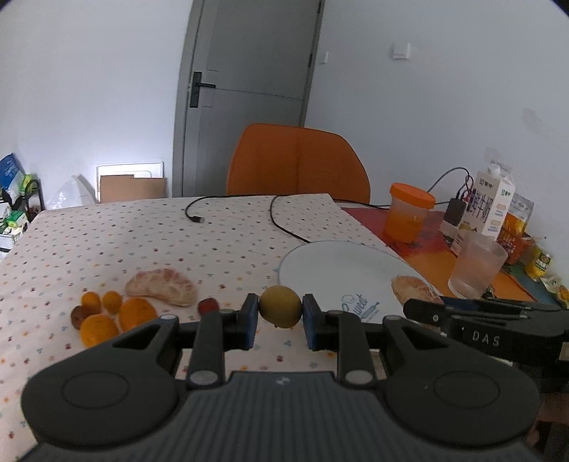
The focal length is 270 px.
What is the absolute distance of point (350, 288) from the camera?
0.347 meters

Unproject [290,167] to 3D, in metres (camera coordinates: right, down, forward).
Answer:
(0.023, -0.224, 0.827)

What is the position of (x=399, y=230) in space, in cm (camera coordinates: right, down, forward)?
(24.8, -1.5, 52.5)

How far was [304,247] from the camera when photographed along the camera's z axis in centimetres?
36.1

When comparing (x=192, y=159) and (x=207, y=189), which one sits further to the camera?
(x=207, y=189)

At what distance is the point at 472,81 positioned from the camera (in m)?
0.644

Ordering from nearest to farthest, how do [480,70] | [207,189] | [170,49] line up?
[480,70]
[170,49]
[207,189]

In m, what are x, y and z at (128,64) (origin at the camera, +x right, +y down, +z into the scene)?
(-0.944, -1.063, 1.153)

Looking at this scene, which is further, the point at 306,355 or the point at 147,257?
the point at 147,257

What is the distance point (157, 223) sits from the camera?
43.2 centimetres

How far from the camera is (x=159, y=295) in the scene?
0.908 ft

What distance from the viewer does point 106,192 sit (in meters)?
1.421

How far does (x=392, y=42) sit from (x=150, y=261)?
1343 millimetres

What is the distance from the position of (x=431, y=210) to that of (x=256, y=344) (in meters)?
0.780

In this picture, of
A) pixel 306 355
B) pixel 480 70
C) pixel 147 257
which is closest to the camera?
pixel 306 355

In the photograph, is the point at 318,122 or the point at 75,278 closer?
the point at 75,278

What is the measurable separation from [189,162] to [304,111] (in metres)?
0.888

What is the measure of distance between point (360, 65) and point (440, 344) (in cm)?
152.0

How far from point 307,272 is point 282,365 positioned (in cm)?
13.7

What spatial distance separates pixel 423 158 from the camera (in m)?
0.935

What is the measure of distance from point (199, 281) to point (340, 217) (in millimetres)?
368

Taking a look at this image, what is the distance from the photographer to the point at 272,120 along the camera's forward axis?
1.702 meters

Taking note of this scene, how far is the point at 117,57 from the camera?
1.094m
